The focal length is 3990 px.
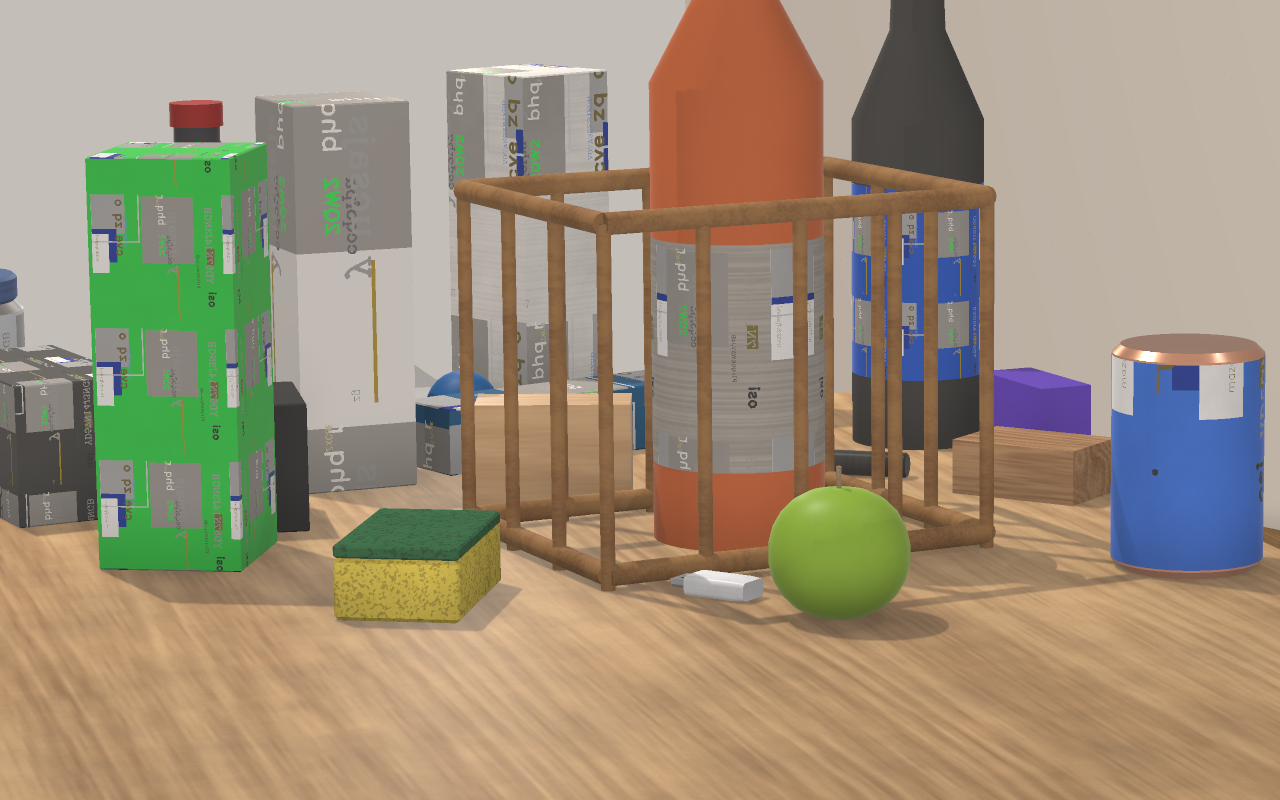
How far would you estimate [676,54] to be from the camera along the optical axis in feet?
6.508

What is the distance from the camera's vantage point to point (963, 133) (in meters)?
2.258

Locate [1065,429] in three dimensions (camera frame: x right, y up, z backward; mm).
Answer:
(235, -16, -2198)

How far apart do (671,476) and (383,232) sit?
0.251 metres

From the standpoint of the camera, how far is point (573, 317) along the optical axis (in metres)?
2.335

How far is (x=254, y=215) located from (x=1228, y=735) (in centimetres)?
60.5

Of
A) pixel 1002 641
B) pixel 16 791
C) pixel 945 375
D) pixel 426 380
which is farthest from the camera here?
pixel 426 380

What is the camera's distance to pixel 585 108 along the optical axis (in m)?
2.323

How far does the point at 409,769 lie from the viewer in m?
1.586

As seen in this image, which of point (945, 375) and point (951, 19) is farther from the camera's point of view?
point (951, 19)

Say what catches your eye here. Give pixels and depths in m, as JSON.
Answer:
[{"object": "plug", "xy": [720, 585], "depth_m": 1.887}, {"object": "box", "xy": [46, 437], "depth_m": 2.083}]

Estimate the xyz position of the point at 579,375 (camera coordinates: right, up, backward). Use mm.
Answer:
(-36, 14, -2343)

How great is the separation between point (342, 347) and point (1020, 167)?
5158 millimetres

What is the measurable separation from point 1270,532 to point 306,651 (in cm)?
516.0

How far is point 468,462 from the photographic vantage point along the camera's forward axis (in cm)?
205.4

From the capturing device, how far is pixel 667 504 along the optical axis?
2.017m

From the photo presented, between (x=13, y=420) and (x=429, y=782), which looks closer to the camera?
(x=429, y=782)

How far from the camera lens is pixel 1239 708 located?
1669 millimetres
